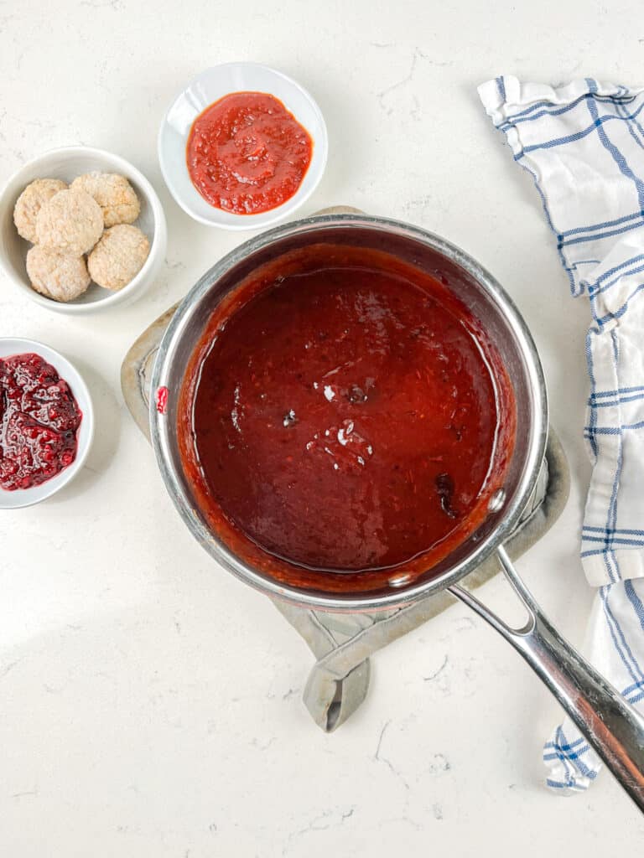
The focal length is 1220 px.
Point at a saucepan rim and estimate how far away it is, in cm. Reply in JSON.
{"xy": [366, 598], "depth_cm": 54.3}
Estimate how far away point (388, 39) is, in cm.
68.4
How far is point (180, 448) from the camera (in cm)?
55.5
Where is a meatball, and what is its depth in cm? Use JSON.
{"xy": [111, 195], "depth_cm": 65.2}
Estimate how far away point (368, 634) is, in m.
0.650
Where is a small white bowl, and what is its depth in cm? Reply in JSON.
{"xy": [207, 97], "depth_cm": 66.8}
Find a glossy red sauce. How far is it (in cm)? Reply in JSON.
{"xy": [345, 420], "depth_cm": 55.6}
